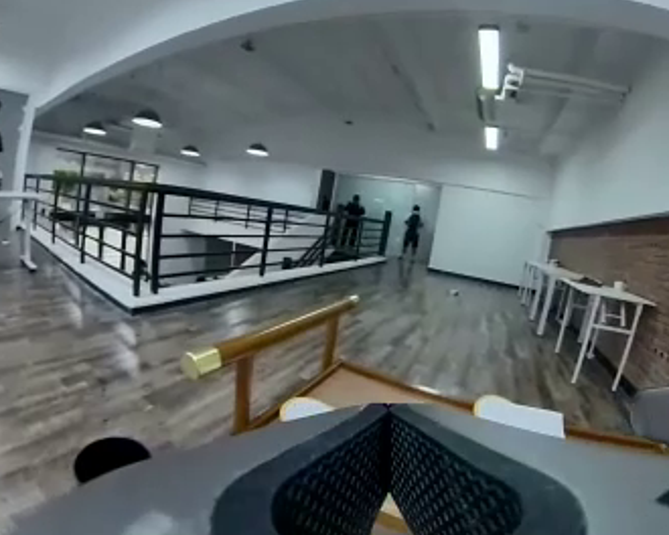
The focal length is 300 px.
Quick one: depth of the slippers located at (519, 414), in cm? ~41.2 cm
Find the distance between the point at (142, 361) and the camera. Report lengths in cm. ~165.3 cm
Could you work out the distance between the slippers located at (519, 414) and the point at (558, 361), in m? ~2.604 m
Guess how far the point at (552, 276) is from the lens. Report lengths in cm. ~285.6 cm
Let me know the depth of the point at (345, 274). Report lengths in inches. ~201.5 in
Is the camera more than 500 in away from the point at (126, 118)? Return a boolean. false
